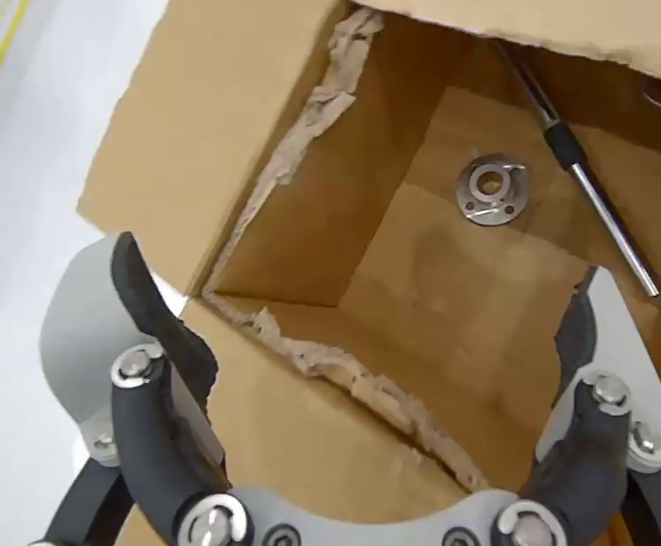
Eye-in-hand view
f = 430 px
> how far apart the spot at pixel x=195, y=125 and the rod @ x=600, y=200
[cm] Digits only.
26.8
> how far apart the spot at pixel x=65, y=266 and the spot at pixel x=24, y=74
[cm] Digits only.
105.1
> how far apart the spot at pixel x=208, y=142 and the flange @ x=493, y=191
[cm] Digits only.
21.0
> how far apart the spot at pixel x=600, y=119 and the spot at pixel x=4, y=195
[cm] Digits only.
229.4
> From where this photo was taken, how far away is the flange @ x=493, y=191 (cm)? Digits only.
31.9
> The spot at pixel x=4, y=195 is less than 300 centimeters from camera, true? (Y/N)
Y
